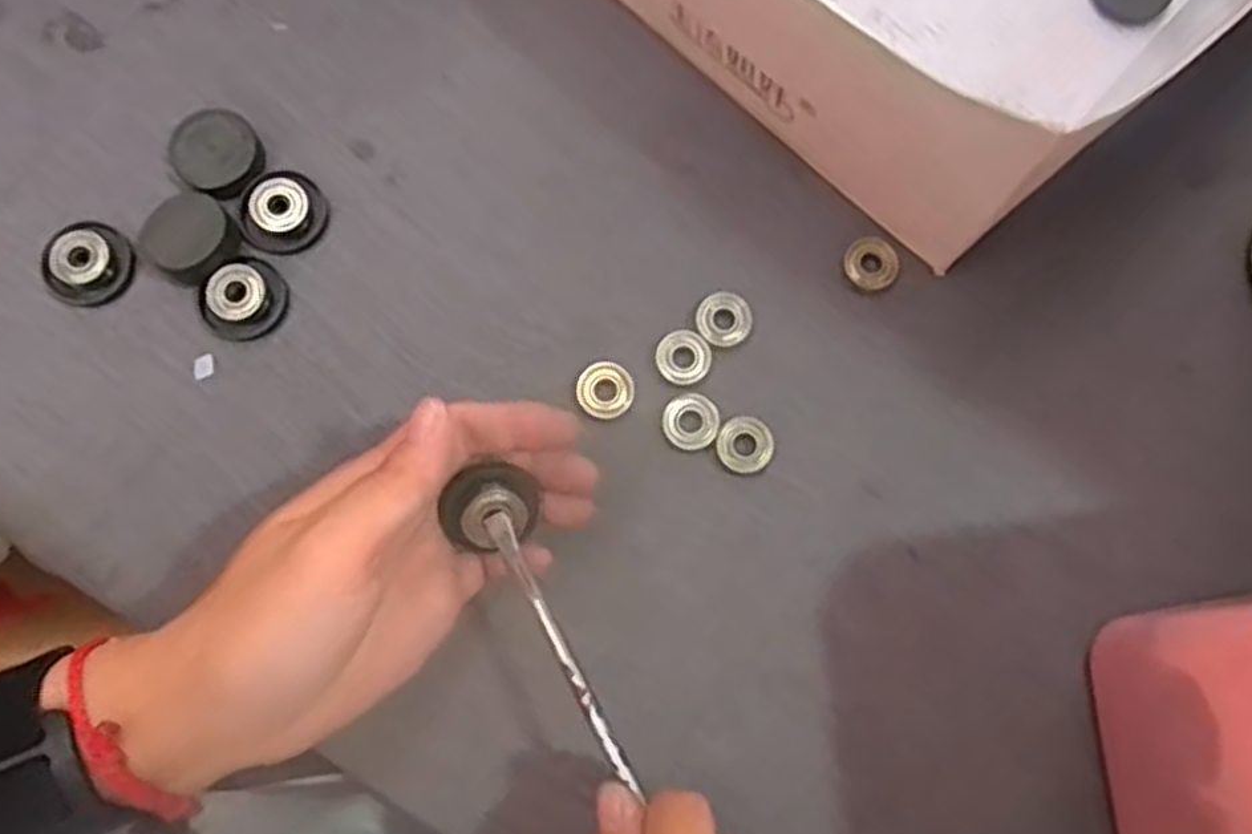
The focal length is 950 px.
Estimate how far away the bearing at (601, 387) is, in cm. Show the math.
Opposite edges: (574, 391), (635, 391)
True size ≈ 2.3 cm
Size in the image = 635 − 574 = 61 px
Distance from the camera = focal length × true size ÷ size in the image = 950 × 2.3 ÷ 61 = 35.8 cm
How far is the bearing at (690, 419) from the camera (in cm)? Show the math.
Opposite edges: (690, 392), (690, 453)
True size ≈ 2.2 cm
Size in the image = 453 − 392 = 61 px
Distance from the camera = focal length × true size ÷ size in the image = 950 × 2.2 ÷ 61 = 34.3 cm
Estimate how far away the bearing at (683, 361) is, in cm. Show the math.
Opposite edges: (654, 357), (712, 357)
True size ≈ 2.2 cm
Size in the image = 712 − 654 = 58 px
Distance from the camera = focal length × true size ÷ size in the image = 950 × 2.2 ÷ 58 = 36.0 cm
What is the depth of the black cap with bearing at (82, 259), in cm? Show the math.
Opposite edges: (40, 264), (136, 264)
True size ≈ 3.6 cm
Size in the image = 136 − 40 = 96 px
Distance from the camera = focal length × true size ÷ size in the image = 950 × 3.6 ÷ 96 = 35.6 cm
